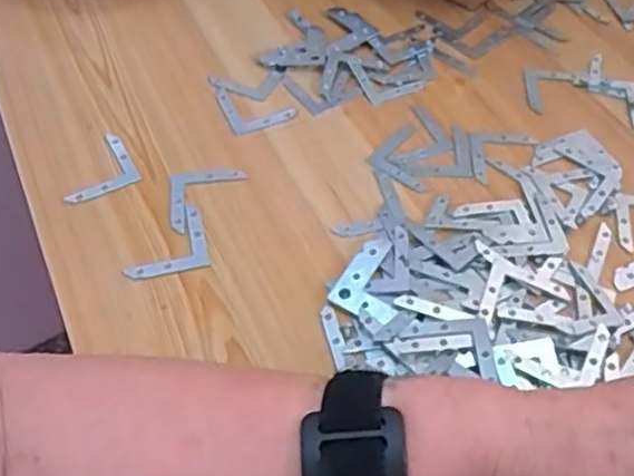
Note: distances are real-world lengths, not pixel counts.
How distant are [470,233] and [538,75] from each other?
0.163 metres

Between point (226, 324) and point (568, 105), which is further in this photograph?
point (568, 105)

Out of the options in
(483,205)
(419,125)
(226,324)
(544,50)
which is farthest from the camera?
(544,50)

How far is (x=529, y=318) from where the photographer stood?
37.7 centimetres

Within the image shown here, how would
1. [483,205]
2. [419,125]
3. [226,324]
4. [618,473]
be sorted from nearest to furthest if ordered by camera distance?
[618,473] → [226,324] → [483,205] → [419,125]

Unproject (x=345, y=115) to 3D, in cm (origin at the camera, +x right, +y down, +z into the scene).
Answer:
(1.9, -8.0, 48.0)

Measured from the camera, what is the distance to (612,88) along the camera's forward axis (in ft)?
1.649

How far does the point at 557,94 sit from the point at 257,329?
26.6cm

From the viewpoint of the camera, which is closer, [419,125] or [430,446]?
[430,446]

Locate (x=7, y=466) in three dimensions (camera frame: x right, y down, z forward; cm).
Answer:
(-10.5, 7.6, 27.6)

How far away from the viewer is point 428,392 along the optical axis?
0.276 m

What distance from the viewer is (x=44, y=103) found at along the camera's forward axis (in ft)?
1.512

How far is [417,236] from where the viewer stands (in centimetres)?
41.0

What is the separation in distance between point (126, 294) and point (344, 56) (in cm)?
22.7

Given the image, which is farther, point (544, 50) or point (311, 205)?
point (544, 50)

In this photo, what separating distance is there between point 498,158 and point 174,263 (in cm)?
20.2

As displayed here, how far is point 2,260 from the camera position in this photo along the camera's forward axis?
0.635 metres

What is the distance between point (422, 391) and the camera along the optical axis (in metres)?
0.277

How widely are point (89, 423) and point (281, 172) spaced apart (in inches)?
7.94

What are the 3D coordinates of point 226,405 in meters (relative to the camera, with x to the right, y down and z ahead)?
(-0.032, 0.059, 0.282)

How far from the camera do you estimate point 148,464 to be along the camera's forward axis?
0.274 meters

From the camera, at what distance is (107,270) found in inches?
15.73

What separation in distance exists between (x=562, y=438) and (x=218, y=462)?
0.116 meters
